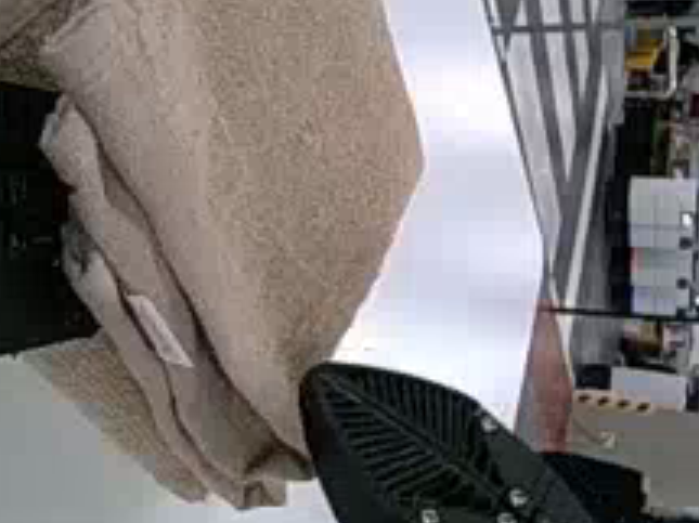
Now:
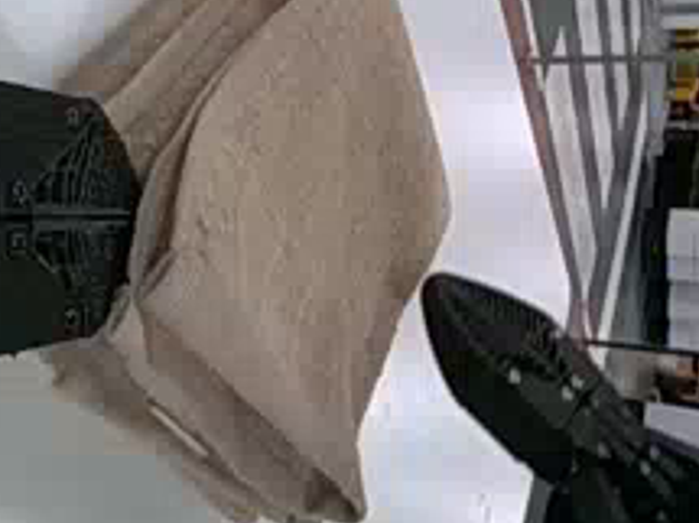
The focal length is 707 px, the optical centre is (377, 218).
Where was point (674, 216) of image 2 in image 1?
[635, 183]
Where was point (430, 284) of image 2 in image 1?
moved
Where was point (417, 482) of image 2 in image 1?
hidden
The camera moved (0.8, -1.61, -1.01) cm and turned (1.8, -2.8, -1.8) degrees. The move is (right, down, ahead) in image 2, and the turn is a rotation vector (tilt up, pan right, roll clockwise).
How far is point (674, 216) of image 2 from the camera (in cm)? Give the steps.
In image 1: (635, 183)
Lens distortion: small
Without the rotation = (635, 183) rotated by (-1.8, 2.8, 1.8) degrees = (675, 214)
Disparity in y = 214 - 216 = -2 px, too small to triangulate
Estimated depth ≈ 772.6 cm
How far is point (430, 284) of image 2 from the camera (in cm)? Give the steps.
In image 1: it moved, so can't triangulate
Estimated depth ≈ 30.2 cm
